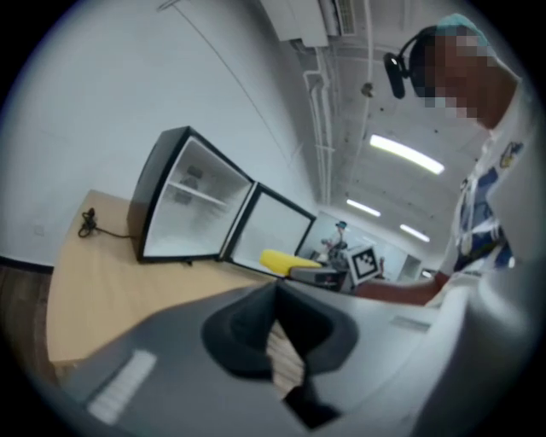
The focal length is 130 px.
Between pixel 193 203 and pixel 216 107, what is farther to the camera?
pixel 216 107

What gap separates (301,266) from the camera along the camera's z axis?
268 millimetres

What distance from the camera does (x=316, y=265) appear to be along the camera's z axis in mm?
283

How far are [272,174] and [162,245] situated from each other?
1863 millimetres

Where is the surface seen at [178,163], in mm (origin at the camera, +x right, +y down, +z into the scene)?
(-419, -243, 468)

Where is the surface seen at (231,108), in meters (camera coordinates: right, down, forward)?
(-0.403, -1.057, 0.986)

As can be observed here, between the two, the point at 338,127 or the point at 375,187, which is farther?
the point at 375,187

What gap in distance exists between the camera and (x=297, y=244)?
755 millimetres

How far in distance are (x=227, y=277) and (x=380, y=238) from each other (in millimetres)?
5390

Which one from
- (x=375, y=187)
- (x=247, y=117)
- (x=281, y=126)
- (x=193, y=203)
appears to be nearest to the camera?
(x=193, y=203)

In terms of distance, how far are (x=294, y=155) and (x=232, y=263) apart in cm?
239.5

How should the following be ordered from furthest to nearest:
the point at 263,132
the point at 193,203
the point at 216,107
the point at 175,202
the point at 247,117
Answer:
the point at 263,132 > the point at 247,117 > the point at 216,107 > the point at 193,203 > the point at 175,202

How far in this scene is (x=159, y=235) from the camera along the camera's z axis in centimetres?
45.2

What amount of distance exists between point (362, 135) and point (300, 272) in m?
2.48

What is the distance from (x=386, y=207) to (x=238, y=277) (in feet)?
17.56

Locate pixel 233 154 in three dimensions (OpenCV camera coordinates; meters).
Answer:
(-0.428, -0.686, 1.256)

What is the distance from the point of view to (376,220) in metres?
4.24

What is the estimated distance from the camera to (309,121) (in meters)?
2.34

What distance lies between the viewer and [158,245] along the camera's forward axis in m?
0.40

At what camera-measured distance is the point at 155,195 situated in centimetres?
29.6

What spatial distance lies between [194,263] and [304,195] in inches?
149.96

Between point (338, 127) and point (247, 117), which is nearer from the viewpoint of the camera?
point (247, 117)

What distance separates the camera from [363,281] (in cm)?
20.9
